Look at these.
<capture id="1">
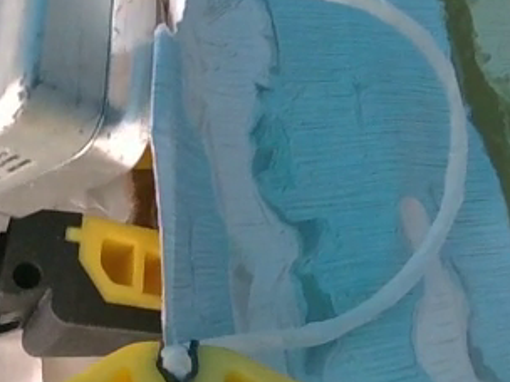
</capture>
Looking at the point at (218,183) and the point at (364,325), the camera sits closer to the point at (218,183).
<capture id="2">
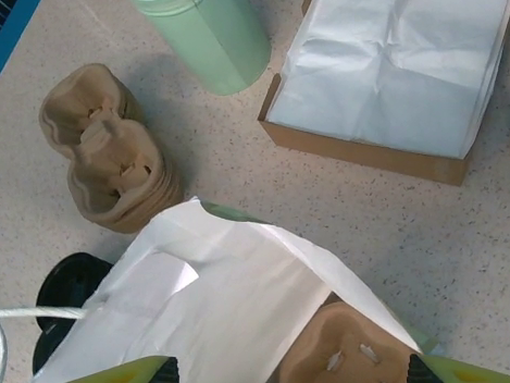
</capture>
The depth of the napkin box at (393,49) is 429 mm.
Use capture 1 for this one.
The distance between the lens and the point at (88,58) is 93 mm.
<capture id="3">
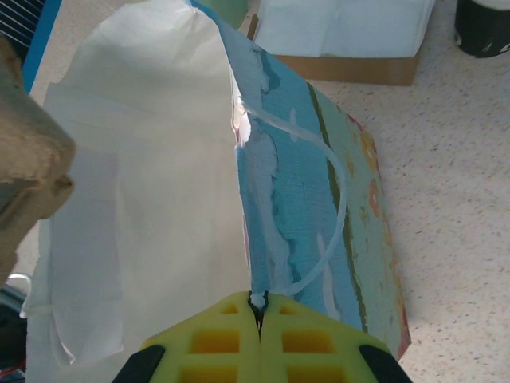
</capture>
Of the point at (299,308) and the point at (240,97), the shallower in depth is the point at (299,308).
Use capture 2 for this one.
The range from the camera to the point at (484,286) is 355 mm.
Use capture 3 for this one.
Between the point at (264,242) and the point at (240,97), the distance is 50 mm.
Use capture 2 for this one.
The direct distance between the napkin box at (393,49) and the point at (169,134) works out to 291 mm.
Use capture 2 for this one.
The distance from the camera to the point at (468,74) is 392 mm.
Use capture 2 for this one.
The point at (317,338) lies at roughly 356 mm from the camera.
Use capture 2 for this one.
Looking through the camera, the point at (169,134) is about 563 mm away.
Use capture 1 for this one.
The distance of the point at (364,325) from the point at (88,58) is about 79 mm.
